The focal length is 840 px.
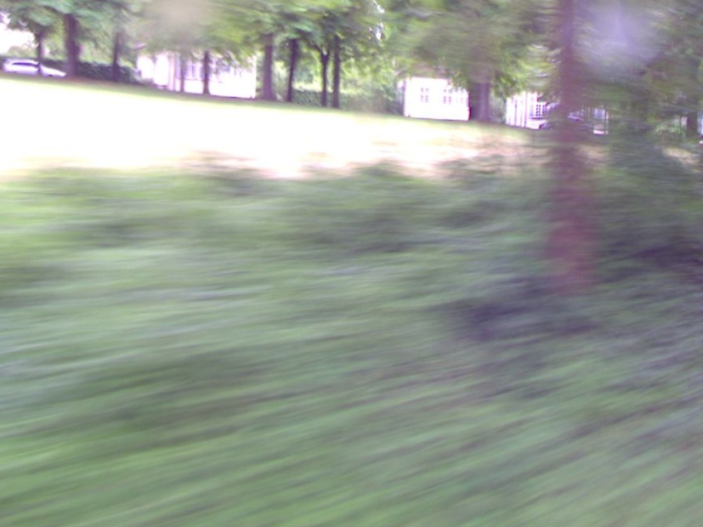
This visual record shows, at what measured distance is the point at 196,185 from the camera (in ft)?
22.4

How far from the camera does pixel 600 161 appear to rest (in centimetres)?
652

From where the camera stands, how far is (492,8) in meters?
10.3

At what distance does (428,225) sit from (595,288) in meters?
1.38

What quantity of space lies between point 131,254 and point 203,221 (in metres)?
1.32

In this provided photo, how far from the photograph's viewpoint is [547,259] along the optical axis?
5941 mm

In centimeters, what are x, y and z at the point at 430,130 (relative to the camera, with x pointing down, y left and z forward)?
(-361, -221, 2385)

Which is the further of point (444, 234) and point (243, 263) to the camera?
point (444, 234)

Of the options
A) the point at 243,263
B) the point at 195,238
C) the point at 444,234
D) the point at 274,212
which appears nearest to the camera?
the point at 243,263

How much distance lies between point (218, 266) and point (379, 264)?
4.59 feet

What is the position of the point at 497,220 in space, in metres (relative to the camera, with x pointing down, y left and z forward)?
(-0.37, -1.28, 7.58)

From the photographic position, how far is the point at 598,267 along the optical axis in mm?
7411

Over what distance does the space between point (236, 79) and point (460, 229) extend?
204ft

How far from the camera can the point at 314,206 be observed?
7.01m

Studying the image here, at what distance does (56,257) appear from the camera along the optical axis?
465 cm

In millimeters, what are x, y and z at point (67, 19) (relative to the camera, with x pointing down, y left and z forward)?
(-10604, 12888, 36585)

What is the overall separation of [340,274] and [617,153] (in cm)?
273

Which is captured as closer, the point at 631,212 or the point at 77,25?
the point at 631,212

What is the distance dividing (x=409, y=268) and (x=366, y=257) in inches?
21.8

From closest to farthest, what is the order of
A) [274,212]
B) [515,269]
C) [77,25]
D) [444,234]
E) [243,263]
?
[243,263] < [515,269] < [274,212] < [444,234] < [77,25]

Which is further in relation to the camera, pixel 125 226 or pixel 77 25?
pixel 77 25

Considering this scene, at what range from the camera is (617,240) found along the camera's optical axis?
25.1ft

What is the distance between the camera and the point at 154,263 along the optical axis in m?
4.86
